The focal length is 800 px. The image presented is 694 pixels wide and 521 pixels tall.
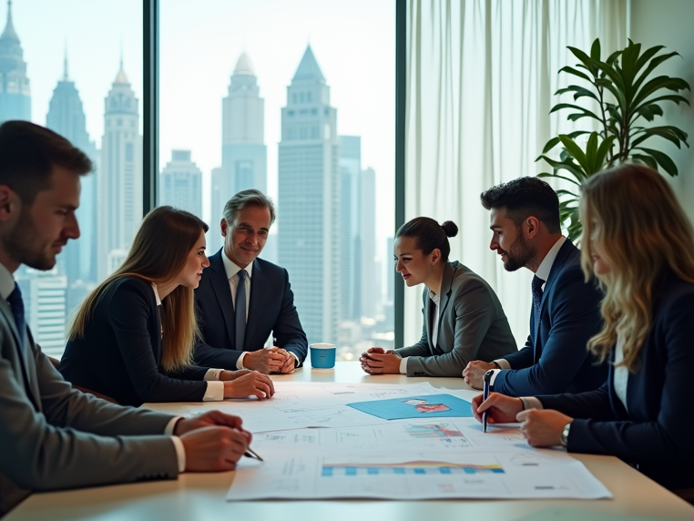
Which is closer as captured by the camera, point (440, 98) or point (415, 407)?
point (415, 407)

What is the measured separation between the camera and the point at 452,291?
11.4 feet

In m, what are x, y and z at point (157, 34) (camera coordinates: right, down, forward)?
(-1.21, -1.44, 5.15)

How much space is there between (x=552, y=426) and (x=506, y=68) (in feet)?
12.5

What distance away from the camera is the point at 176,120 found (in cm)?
517

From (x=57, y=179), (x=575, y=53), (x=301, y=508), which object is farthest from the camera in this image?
(x=575, y=53)

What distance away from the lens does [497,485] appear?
58.3 inches

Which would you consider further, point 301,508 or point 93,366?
point 93,366

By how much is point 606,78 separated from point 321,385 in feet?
9.97

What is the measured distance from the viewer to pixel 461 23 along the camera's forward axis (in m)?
5.16

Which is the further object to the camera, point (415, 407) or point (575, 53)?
point (575, 53)

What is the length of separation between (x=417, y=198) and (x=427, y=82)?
0.74 metres

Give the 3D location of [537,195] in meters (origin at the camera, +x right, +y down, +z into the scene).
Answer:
(0.70, -0.24, 2.94)

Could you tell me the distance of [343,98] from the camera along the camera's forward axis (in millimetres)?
5288

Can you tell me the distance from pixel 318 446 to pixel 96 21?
4.18 meters

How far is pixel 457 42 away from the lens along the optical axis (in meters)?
5.17

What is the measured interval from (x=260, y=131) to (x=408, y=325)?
62.6 inches

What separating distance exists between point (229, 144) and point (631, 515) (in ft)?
14.0

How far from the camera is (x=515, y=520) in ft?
3.95

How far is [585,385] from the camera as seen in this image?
103 inches

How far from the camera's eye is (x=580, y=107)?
4.46 metres

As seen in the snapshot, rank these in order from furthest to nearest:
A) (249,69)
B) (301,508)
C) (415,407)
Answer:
(249,69) > (415,407) > (301,508)

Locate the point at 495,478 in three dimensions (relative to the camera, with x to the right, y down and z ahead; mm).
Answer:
(287, 420, 1524)
